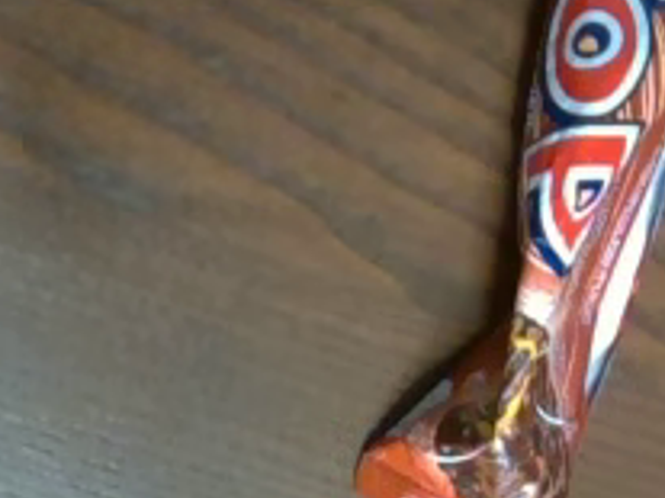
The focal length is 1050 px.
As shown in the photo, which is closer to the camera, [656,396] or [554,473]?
[554,473]

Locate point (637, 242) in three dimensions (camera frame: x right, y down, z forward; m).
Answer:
(0.068, -0.001, 0.246)

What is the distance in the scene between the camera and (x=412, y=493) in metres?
0.25

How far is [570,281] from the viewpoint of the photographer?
0.23 meters

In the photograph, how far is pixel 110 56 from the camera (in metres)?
0.23

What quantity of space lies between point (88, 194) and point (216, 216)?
2.9 cm

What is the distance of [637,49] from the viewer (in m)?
0.23

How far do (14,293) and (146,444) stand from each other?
46mm

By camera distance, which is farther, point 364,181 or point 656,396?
point 656,396

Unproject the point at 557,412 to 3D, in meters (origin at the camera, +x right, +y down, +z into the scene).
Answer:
(0.050, 0.037, 0.236)

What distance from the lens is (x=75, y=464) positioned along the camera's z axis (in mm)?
235

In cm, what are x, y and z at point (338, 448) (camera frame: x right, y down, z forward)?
(0.1, 4.9, 25.2)

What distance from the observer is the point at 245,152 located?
0.789ft

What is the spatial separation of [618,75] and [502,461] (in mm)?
85

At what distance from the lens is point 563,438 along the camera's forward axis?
240 millimetres

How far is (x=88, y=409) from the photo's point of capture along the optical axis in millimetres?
235

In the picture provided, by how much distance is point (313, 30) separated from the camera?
24.3cm

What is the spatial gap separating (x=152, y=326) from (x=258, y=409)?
32 millimetres

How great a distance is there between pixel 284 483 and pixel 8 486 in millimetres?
66

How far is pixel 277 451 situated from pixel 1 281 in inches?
3.00
